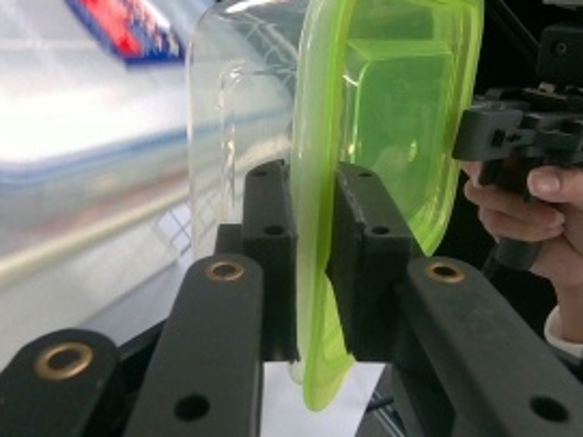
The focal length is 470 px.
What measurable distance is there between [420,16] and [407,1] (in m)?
0.012

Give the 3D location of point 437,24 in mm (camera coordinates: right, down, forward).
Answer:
(59, -79, 190)

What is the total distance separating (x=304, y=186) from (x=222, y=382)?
0.057 meters

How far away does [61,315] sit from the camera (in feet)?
1.231

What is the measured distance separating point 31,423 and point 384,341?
0.193 ft

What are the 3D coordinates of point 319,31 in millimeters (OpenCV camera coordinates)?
(6, -39, 96)

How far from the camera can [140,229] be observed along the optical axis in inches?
18.86

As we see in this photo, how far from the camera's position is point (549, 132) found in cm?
23.1

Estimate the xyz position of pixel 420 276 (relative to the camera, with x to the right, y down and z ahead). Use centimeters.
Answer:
(2.1, 0.9, 7.5)

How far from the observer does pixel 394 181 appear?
206mm

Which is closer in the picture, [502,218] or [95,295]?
[502,218]

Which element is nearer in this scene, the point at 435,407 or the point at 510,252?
the point at 435,407

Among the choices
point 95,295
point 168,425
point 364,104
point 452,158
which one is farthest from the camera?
point 95,295

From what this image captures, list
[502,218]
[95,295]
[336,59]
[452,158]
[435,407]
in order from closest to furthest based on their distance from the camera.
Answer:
1. [435,407]
2. [336,59]
3. [452,158]
4. [502,218]
5. [95,295]

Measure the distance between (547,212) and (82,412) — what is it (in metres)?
0.283

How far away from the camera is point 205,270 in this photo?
7.5 centimetres

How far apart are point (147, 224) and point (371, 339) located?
435 mm

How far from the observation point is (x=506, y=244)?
0.303 m

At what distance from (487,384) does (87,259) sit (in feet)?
1.375

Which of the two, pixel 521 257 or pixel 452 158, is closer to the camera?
pixel 452 158

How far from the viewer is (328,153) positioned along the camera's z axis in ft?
0.333

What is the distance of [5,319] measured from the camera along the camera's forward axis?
0.344m

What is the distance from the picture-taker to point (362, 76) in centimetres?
17.4
